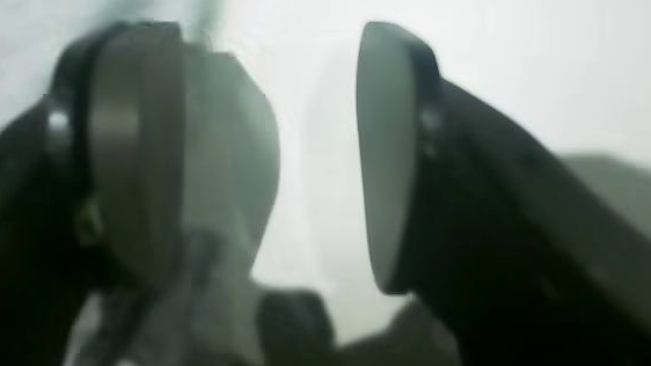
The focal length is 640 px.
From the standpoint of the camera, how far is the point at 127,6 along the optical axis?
12.0 cm

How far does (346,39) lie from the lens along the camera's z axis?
0.396ft

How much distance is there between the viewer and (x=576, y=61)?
0.113m

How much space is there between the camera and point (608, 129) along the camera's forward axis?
11.2cm
